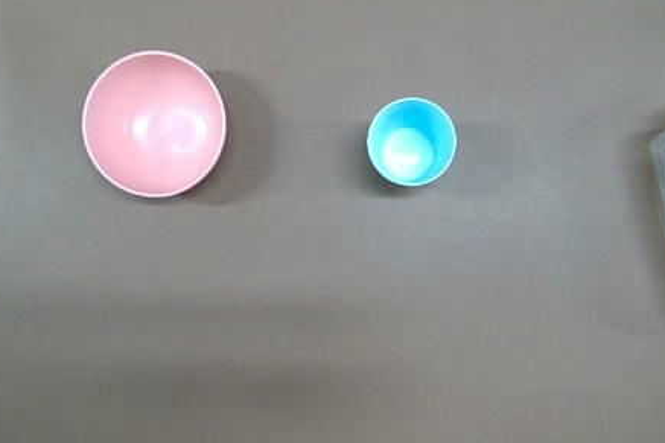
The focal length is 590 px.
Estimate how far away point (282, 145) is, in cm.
59.1
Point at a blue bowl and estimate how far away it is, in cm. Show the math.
Location: (413, 139)
Endpoints: (367, 142), (455, 142)
Size in pixels = 455 − 367 = 88 px
True size ≈ 8.1 cm
Depth = focal length × true size ÷ size in pixels = 590 × 8.1 ÷ 88 = 54.3 cm
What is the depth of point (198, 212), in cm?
59.5
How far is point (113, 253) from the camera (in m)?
0.598
